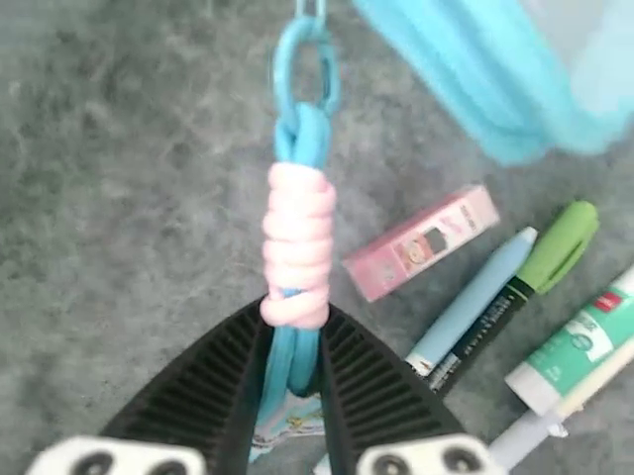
(1) Distance from camera: which is greater, the pink coil seen at <296, 247> or the light blue pen seen at <475, 291>?
Solution: the light blue pen
(2) What's the range from the camera to the green-capped dark marker seen at <558, 241>? (in m)
Solution: ~0.180 m
(3) What's the camera's distance to the small pink rectangular box seen at <420, 243>? (in m)
Solution: ~0.167 m
(4) From the camera, how far is the green-and-white tube seen at <570, 355>? (in m)
Solution: ~0.181 m
